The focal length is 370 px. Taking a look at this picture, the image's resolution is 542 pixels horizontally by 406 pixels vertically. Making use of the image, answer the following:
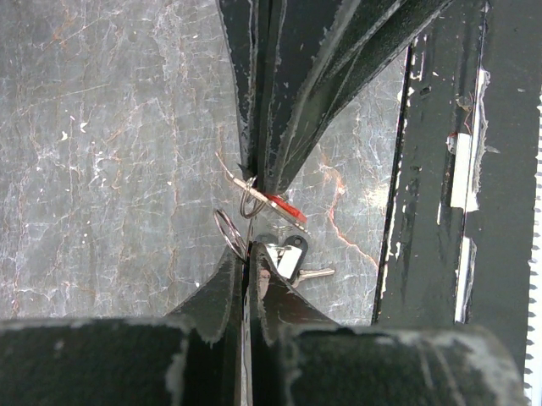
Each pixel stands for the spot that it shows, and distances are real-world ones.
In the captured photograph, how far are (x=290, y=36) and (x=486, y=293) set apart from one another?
0.315m

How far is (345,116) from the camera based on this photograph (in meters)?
0.360

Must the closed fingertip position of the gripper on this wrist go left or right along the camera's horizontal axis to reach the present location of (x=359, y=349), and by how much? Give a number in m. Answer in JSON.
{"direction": "right", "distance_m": 0.018}

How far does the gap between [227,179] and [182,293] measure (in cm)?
11.8

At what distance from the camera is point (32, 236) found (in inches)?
14.76

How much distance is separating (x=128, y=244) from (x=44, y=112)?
0.630ft

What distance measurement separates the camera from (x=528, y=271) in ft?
1.014

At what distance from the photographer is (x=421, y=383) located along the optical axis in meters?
0.031

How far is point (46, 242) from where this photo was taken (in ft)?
1.219

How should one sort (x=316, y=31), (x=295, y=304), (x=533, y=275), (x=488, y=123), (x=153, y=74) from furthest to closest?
(x=153, y=74)
(x=488, y=123)
(x=533, y=275)
(x=295, y=304)
(x=316, y=31)

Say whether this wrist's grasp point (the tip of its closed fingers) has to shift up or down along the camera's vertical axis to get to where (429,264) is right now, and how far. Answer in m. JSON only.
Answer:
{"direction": "down", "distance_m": 0.034}

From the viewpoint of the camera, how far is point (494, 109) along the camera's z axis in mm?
341

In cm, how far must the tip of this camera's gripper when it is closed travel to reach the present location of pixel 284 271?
18.6

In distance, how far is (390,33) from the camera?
0.321 feet

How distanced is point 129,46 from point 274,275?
0.398m

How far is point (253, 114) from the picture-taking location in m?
0.089

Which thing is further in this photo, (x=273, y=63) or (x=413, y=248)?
(x=413, y=248)

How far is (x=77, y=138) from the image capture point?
1.289 feet

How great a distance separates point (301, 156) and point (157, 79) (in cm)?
34.0

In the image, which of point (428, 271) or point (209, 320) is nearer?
point (209, 320)

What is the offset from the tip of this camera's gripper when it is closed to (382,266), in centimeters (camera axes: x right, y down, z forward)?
(10.8, 3.7, 17.9)

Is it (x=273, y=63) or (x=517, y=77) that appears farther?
(x=517, y=77)

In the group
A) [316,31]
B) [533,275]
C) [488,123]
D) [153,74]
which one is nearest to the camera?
[316,31]

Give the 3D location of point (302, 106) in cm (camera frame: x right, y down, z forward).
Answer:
(0.7, -2.2, 8.2)

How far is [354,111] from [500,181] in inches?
5.58

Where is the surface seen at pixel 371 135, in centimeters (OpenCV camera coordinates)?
(9.5, -6.4, 35.3)

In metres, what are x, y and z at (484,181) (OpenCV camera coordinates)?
(0.187, -0.019, 0.329)
